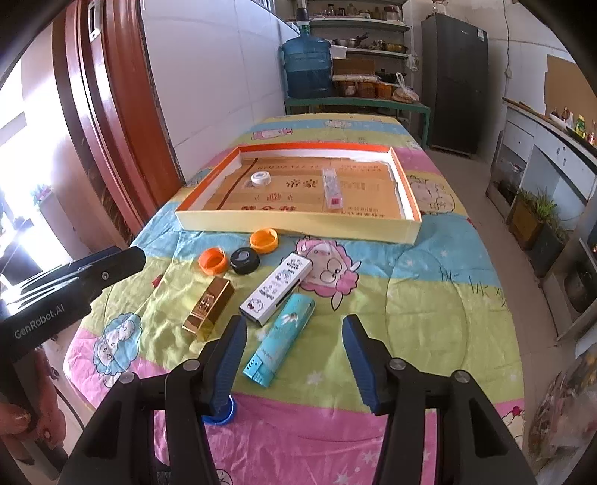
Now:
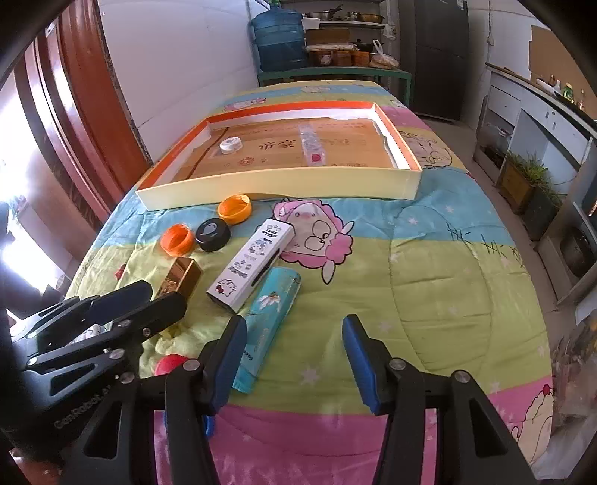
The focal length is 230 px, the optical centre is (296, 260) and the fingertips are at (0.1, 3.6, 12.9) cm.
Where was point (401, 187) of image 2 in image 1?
[403, 233]
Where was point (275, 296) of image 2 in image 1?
[294, 316]
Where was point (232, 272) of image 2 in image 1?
[261, 294]
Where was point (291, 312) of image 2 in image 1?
[305, 329]
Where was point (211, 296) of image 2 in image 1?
[242, 310]
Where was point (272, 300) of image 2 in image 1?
[292, 318]
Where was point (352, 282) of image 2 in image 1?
[354, 310]
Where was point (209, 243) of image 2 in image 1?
[242, 268]
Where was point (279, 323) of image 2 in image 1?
[296, 336]
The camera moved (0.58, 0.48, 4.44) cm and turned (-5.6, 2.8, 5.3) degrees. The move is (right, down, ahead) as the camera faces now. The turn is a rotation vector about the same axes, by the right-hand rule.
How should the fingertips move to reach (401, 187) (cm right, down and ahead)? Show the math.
Same point in image 1: (403, 233)
Lens distortion: too large to triangulate
Estimated depth ≈ 18.0 cm
Right of the camera ≈ 9.3 cm
Down from the camera ≈ -6.5 cm
Offset = (right, down, depth) - fingertips = (9.3, -6.5, 18.0) - (0.1, 3.6, 12.9) = (9.2, -10.1, 5.1) cm
Between the fingers? no
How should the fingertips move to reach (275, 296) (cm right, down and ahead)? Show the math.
Same point in image 1: (294, 316)
Lens distortion: small
With the camera's turn undone = (294, 316) rotated by (5.6, -2.8, -5.3) degrees = (287, 293)
Disparity in x = 287 - 275 = 12 px
Pixels from centre = 287 - 296 = -9 px
Depth = (focal length * move right - pixels from centre * move ahead) / disparity = (230 * 0.58 - (-9) * 4.44) / 12 = (133.4 - (-39.96)) / 12 = 173.36 / 12 = 14.4 cm
Right of the camera = (x - centre x) * depth / focal length = (275 - 296) * 14.4 / 230 = -1.3 cm
Down from the camera = (y - centre y) * depth / focal length = (296 - 260) * 14.4 / 230 = 2.3 cm
Offset = (right, down, depth) - fingertips = (-1.3, 2.3, 14.4) - (0.1, 3.6, 12.9) = (-1.4, -1.3, 1.5) cm
Between the fingers? no
